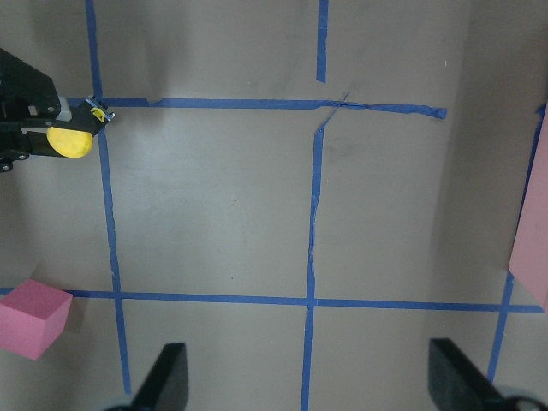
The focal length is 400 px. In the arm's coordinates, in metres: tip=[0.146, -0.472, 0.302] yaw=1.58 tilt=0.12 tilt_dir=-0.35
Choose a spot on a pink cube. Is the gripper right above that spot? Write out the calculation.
Pink cube: at (35, 308)
Going straight down, the gripper lands at: (298, 201)
Offset right in the image ≈ -0.308 m
Offset up in the image ≈ -0.118 m
Image right, in the arm's axes = (cos(yaw), sin(yaw)) = (cos(1.58), sin(1.58)) = (-0.009, 1.000)
Image up, in the arm's axes = (-sin(yaw), cos(yaw)) = (-1.000, -0.009)
Move = offset right × image right + offset up × image up = -0.308 × (-0.009, 1.000) + (-0.118) × (-1.000, -0.009) = (0.121, -0.307) m
Target = tip + move = (0.146, -0.472) + (0.121, -0.307) = (0.267, -0.779) m
Distance to move = √(0.121² + (-0.307)²) = 0.330 m
Lined up (within 0.02 m)? 0.330 ≥ 0.02, so no
